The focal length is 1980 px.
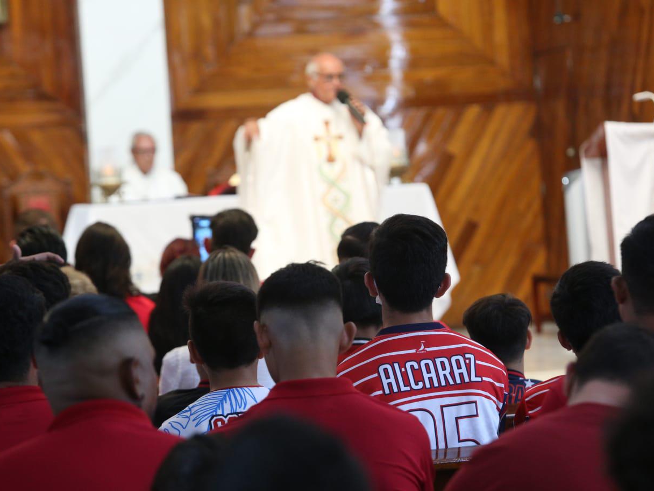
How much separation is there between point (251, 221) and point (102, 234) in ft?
2.87

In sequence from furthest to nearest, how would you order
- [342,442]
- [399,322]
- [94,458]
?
[399,322]
[94,458]
[342,442]

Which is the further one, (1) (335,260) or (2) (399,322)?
(1) (335,260)

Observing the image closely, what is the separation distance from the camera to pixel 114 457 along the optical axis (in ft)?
10.2

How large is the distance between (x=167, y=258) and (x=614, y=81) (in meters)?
8.38

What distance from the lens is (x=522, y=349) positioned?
20.2 feet

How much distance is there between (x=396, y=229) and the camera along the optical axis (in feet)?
17.4

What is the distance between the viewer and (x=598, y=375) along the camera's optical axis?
2875mm

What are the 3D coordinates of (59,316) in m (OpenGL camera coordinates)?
(-0.47, -0.12, -3.45)

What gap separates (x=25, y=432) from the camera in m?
3.90

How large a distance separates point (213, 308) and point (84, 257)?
3.57m

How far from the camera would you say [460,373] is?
4.74m

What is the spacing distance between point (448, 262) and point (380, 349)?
32.8ft

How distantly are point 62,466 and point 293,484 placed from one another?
4.75ft

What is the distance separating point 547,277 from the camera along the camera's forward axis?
1702cm

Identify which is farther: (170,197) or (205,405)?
(170,197)

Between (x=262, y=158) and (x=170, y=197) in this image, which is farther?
(x=170, y=197)

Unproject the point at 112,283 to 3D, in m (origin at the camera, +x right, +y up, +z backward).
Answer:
(-0.89, -0.16, -8.26)

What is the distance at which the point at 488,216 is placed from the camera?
18454 millimetres

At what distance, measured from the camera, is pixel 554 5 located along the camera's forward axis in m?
18.1

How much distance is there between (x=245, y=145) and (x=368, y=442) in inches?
409

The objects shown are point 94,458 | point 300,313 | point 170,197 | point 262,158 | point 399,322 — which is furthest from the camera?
point 170,197

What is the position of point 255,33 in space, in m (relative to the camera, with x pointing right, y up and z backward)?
(-0.65, 1.93, -18.05)
